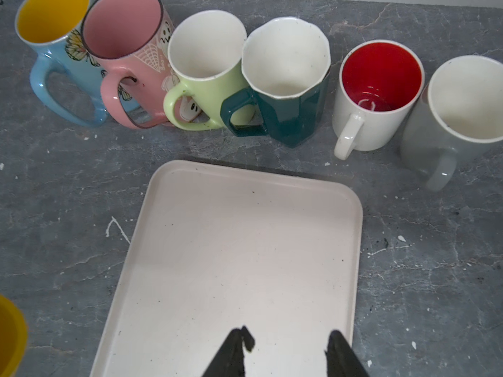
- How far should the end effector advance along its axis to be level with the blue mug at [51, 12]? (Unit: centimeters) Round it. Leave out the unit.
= 28
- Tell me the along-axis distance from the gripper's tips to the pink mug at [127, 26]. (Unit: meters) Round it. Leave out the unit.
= 0.27
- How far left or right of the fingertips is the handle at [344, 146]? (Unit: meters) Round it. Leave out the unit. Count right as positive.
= 0.07
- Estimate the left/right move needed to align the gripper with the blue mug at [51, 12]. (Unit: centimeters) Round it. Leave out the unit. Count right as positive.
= -27
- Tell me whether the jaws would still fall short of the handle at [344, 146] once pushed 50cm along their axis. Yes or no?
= no
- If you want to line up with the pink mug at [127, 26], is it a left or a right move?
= left
